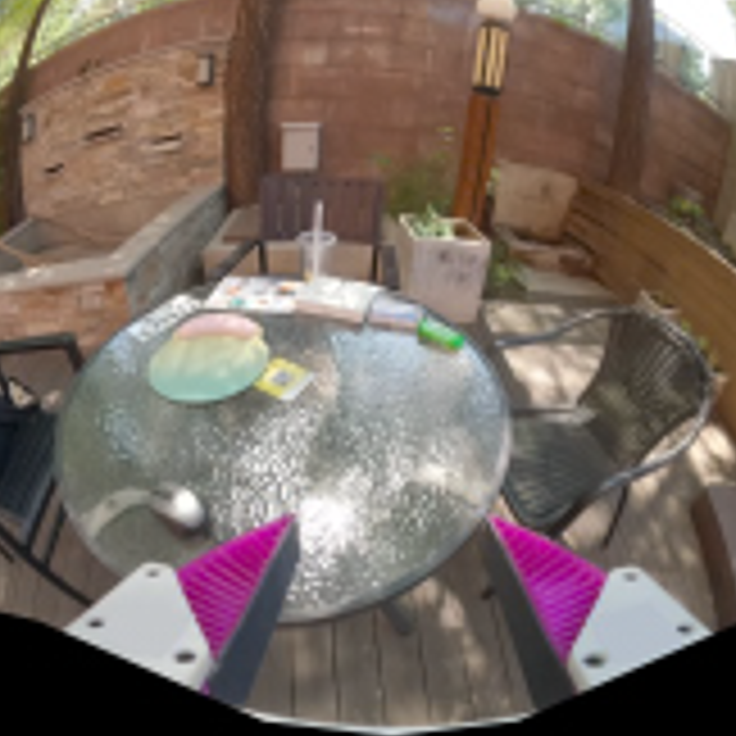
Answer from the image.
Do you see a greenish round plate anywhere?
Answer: Yes.
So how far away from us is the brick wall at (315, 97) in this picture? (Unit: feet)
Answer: 9.6 feet.
